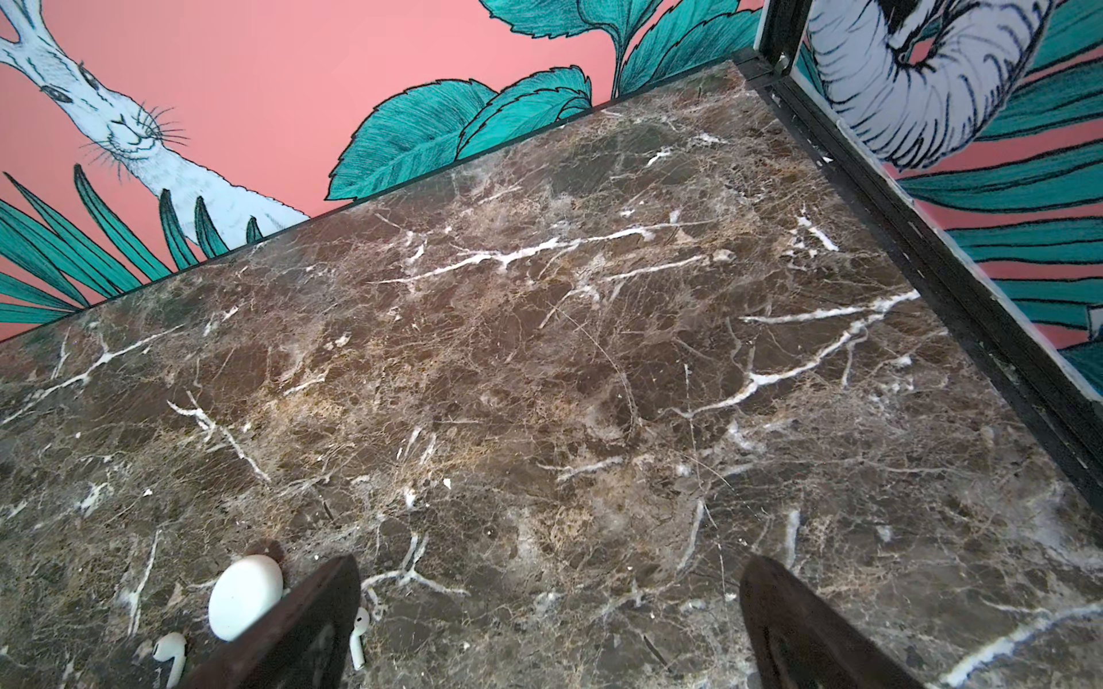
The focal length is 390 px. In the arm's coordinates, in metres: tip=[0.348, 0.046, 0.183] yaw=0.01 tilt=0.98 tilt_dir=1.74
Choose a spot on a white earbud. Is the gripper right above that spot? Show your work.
White earbud: pixel (170, 644)
Going straight down, the gripper lands at: (607, 580)
Gap right in the image: about -0.319 m
Gap up in the image: about -0.038 m
Image right, in the arm's axes = (cos(yaw), sin(yaw)) = (cos(0.01), sin(0.01)) = (1.000, 0.010)
Image up, in the arm's axes = (-sin(yaw), cos(yaw)) = (-0.010, 1.000)
Move = gap right * image right + gap up * image up = -0.319 * (1.000, 0.010) + (-0.038) * (-0.010, 1.000) = (-0.319, -0.041) m
Target = tip + move = (0.348, 0.046) + (-0.319, -0.041) = (0.029, 0.005) m
Distance to move = sqrt((-0.319)^2 + (-0.041)^2) = 0.322 m
Lined up (within 0.02 m)? 0.322 >= 0.02, so no
